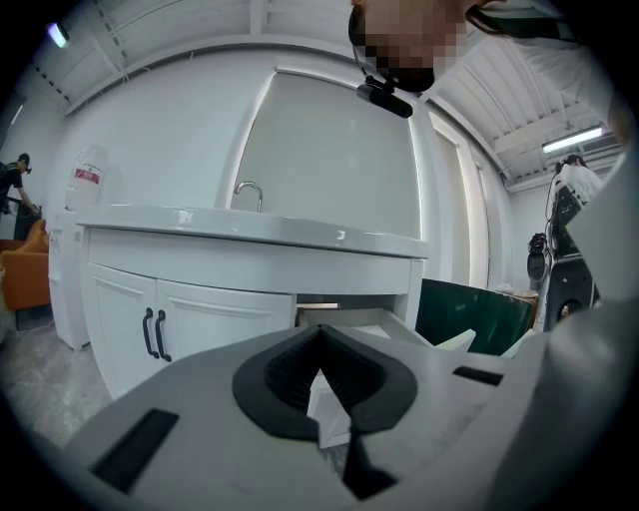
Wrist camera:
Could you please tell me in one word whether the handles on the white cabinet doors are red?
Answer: Black
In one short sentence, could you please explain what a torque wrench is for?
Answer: It tightens bolts or nuts to a chosen torque.
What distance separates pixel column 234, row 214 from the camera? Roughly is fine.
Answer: 24 cm
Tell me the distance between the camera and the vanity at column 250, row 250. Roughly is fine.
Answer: 26 cm
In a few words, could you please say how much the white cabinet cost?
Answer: I can't tell from a photo.
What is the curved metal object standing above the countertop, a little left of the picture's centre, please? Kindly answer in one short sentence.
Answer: It is a faucet.
